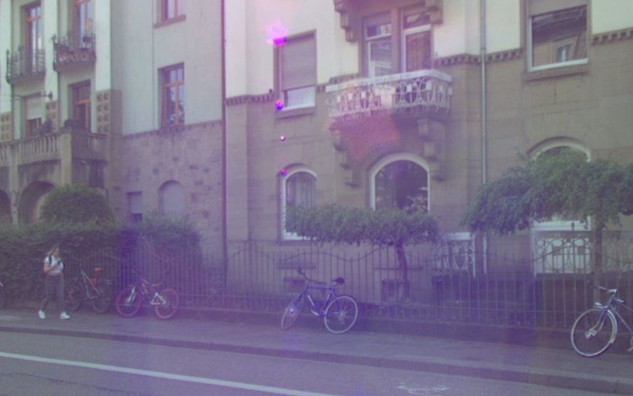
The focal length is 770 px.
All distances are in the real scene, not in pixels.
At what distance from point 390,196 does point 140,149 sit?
9.43 metres

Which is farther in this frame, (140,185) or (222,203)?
(140,185)

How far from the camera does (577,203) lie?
37.7ft

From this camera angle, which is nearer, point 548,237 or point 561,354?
point 561,354

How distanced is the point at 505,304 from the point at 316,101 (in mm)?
9203

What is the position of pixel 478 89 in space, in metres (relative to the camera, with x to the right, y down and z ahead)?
(3.77, -2.46, 18.40)

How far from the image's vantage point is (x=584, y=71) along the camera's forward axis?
17028 mm

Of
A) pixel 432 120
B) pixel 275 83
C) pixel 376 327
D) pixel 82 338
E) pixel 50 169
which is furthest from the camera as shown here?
pixel 50 169

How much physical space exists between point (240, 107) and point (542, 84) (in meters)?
8.94

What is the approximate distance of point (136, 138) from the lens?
25.7 meters

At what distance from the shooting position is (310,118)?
2142 cm

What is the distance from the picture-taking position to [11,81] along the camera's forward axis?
28.5 meters

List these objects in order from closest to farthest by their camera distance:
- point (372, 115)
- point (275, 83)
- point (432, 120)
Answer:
point (432, 120) → point (372, 115) → point (275, 83)

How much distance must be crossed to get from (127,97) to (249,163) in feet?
20.4

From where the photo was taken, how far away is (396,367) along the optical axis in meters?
10.1

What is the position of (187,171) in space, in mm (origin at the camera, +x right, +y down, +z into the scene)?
(-4137, -826, 24207)

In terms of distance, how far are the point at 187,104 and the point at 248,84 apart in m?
2.75

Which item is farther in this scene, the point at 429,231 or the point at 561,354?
the point at 429,231

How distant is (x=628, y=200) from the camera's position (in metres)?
11.5

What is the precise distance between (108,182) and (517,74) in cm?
1416

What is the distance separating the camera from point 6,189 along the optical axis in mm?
26844

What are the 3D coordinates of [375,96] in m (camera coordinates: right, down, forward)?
(1.35, -2.32, 18.29)

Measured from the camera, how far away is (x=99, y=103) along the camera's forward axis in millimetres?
26180
